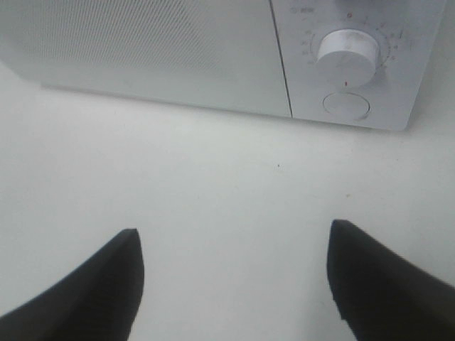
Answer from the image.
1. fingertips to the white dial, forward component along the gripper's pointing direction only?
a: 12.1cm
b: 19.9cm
a
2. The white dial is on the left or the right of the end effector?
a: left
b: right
b
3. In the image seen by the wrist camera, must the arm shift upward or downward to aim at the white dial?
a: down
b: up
b
